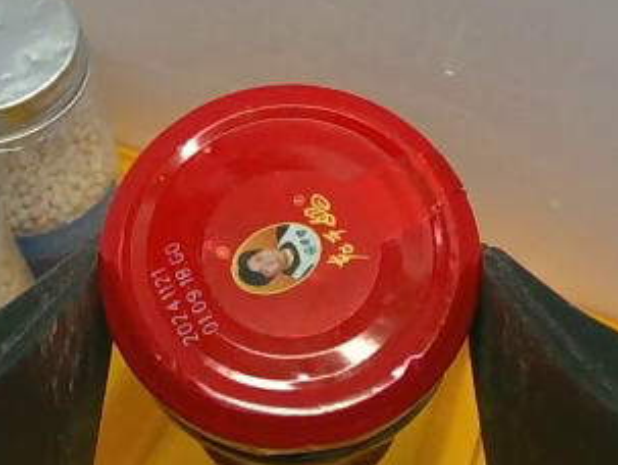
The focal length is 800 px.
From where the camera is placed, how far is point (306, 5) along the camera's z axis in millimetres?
266

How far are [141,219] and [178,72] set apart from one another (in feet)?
0.630

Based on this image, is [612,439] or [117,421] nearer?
[612,439]

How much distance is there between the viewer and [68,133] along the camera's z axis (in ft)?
0.790

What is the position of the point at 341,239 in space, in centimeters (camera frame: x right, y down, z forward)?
(0.5, 0.1, 13.2)

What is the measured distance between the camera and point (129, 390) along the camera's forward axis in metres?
0.286

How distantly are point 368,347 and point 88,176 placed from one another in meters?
0.166

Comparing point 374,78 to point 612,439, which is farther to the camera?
point 374,78

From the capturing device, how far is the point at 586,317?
0.107 metres

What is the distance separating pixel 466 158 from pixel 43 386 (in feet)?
0.714

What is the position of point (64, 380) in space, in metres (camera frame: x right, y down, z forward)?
(-0.033, 0.020, 0.111)

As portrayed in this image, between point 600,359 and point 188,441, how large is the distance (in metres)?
0.251

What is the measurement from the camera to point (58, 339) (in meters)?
0.108

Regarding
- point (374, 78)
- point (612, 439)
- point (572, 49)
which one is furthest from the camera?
point (374, 78)

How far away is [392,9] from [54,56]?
4.21 inches

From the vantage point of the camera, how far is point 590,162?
275 millimetres

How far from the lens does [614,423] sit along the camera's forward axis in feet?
0.257

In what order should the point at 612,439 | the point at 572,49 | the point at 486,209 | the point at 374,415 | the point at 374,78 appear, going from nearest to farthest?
1. the point at 612,439
2. the point at 374,415
3. the point at 572,49
4. the point at 374,78
5. the point at 486,209

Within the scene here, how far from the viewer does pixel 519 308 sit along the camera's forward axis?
114 mm

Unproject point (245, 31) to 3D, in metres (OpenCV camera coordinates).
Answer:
(-0.023, -0.073, 0.285)

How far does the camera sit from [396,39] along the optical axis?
0.265 m

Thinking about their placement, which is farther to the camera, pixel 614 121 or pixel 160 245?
pixel 614 121

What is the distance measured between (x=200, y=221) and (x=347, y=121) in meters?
0.032
